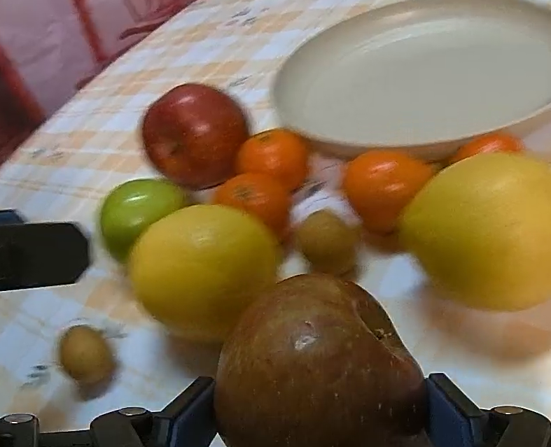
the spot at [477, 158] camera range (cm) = 17.0
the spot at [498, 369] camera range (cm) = 16.3
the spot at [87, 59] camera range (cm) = 72.5
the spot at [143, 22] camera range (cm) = 73.0
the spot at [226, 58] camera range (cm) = 46.3
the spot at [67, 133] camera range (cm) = 47.8
